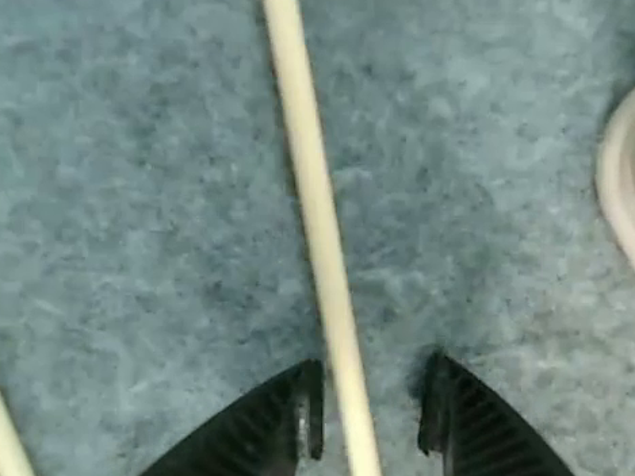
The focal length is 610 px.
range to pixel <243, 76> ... 0.110 m
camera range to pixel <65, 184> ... 0.113 m
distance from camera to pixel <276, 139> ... 0.111 m
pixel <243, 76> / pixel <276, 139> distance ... 0.012 m
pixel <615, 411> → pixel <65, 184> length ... 0.113 m
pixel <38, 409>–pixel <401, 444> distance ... 0.070 m
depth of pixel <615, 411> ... 0.117 m
